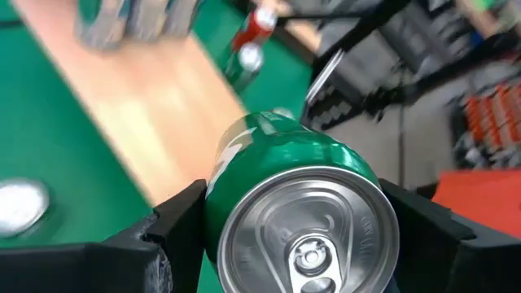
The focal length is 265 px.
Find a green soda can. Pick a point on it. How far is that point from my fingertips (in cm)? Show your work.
Where the fingertips would meet: pixel (286, 194), depth ≈ 11.0 cm
Green soda can: pixel (301, 220), depth ≈ 6.9 cm
Ahead = object depth - fingertip depth = 6.9 - 11.0 = -4.1 cm
Right of the fingertips ≈ 0.0 cm
Down from the fingertips ≈ -0.1 cm
Straight-line distance = sqrt(ahead^2 + right^2 + down^2) = sqrt((-4.1)^2 + 0.0^2 + (-0.1)^2) = 4.1 cm
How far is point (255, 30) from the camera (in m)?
0.582
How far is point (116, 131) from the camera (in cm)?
31.5
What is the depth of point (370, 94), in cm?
87.7
